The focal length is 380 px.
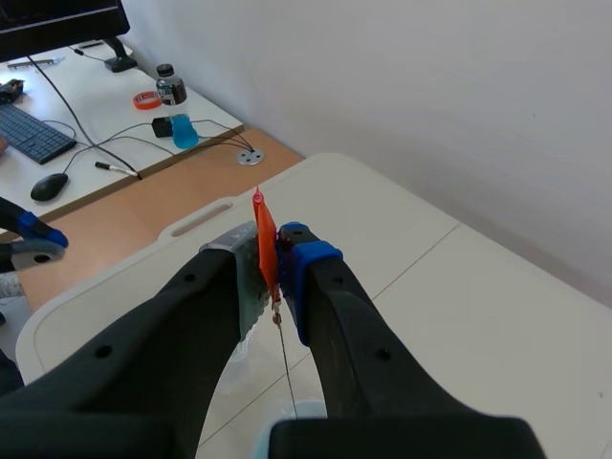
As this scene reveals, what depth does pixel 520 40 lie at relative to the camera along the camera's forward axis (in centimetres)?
49.4

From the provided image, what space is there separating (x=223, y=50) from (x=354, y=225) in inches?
30.17

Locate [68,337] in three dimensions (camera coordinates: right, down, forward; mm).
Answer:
(-286, 129, 435)

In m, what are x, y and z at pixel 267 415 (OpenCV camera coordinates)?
(-0.044, 0.190, 0.375)

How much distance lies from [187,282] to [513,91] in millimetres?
588

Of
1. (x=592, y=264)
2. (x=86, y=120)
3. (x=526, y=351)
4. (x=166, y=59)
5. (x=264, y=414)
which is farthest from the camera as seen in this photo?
(x=166, y=59)

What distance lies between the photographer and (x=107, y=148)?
3.477ft

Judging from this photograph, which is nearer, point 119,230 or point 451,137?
point 451,137

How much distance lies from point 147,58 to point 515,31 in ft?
4.675

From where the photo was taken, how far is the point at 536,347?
0.420 m

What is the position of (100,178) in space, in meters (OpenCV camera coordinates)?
(-0.548, -0.128, 0.966)

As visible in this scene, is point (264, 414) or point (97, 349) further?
point (264, 414)

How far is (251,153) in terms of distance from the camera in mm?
1052

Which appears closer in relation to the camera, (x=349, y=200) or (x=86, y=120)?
(x=349, y=200)

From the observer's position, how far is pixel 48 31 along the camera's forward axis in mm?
1111

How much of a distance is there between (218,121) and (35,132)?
54.1 centimetres

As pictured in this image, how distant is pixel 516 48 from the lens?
503mm

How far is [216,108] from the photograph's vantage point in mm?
1207

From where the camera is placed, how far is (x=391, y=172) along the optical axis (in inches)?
31.97

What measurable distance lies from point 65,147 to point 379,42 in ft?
2.999

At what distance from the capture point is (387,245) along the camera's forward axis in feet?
1.733

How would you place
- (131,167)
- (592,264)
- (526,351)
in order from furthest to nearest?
(131,167) > (592,264) > (526,351)

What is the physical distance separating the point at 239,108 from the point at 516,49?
831 millimetres
